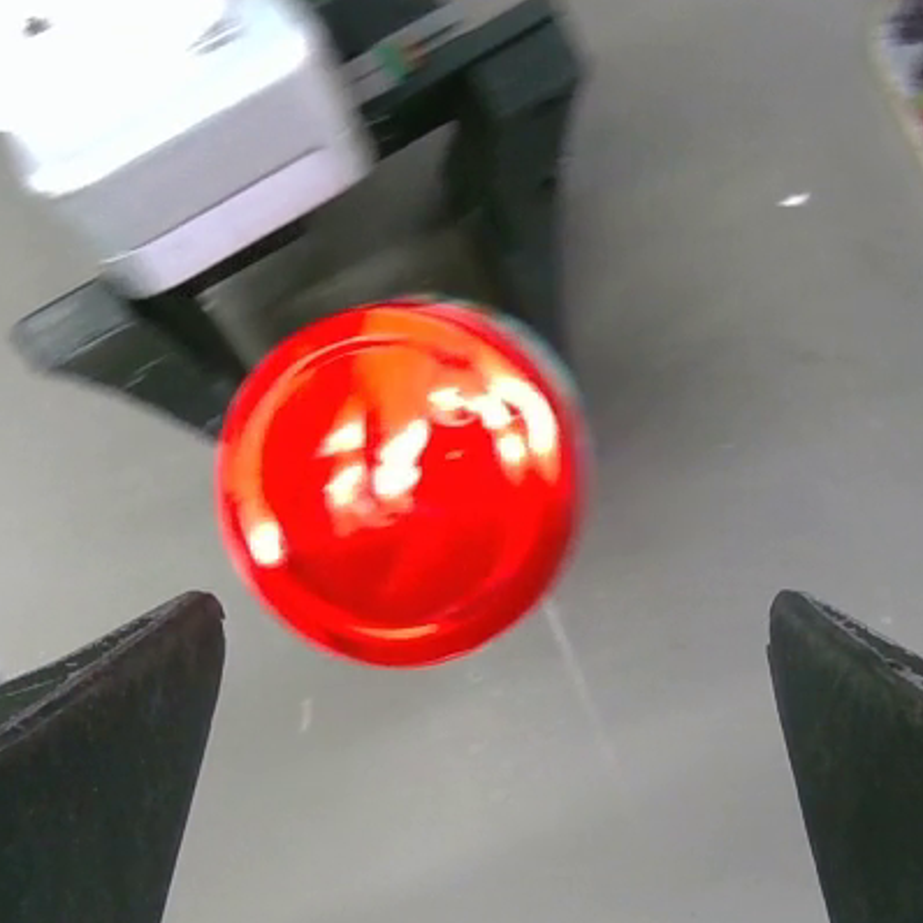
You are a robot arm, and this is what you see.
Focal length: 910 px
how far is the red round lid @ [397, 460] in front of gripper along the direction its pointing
The red round lid @ [397, 460] is 24 mm ahead.
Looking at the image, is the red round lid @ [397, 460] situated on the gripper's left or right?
Confirmed: left.
